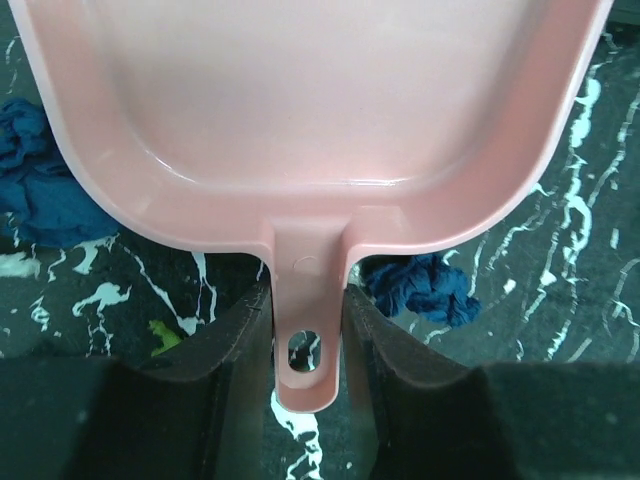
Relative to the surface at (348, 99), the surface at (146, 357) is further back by four centimetres.
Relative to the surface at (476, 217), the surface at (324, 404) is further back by three centimetres.
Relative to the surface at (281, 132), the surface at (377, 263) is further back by three centimetres.
